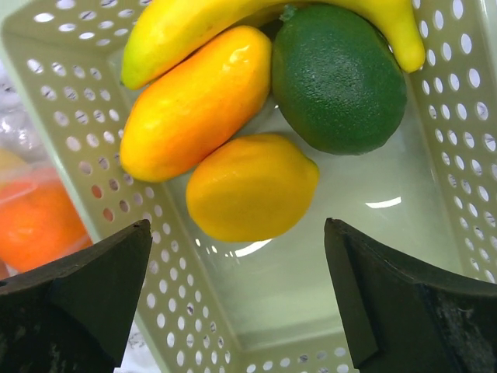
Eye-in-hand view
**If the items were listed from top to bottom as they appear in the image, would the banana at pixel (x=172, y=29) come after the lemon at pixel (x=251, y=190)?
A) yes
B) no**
B

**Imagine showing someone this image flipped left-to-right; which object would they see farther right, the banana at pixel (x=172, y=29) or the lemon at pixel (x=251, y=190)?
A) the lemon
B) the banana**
B

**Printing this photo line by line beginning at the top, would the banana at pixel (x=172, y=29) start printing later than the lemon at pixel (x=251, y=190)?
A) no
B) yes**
A

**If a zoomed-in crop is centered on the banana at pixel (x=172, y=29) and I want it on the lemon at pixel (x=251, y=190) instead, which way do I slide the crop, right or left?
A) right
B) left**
A

